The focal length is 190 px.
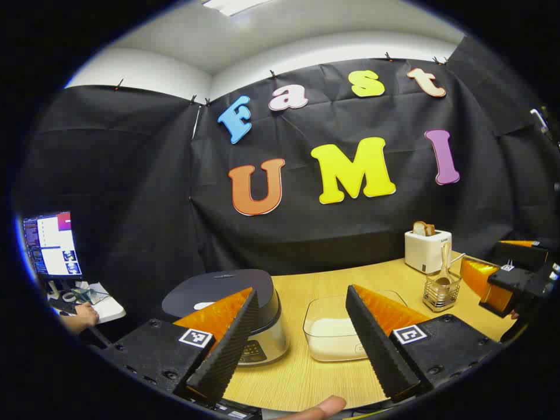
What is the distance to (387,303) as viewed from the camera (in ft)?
0.307

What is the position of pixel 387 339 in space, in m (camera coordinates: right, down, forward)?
(0.048, 0.071, 0.056)

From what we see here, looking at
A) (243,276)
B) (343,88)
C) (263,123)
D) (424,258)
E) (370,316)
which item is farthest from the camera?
(263,123)

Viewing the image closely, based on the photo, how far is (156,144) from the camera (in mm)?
830

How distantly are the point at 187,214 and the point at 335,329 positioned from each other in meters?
0.953

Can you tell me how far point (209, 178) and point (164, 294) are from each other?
76.6 centimetres

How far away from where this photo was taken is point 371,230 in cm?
68.1

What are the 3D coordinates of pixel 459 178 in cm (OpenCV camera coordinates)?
(74.9, -15.6, 49.2)

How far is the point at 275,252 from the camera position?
2.703ft

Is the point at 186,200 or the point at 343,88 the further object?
the point at 186,200

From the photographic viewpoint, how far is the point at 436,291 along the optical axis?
0.248 meters

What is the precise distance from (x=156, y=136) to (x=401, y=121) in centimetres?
127.2

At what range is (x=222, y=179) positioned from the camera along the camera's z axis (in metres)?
0.942

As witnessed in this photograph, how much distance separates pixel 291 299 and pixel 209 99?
1455 mm

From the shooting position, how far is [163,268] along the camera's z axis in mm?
796

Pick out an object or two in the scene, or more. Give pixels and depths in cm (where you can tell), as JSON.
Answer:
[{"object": "light wooden table", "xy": [311, 373]}, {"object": "white two-slot toaster", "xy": [427, 251], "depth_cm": 42.0}, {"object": "lit computer monitor", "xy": [51, 244]}]

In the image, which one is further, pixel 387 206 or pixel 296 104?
pixel 296 104

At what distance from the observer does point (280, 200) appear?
82.0cm
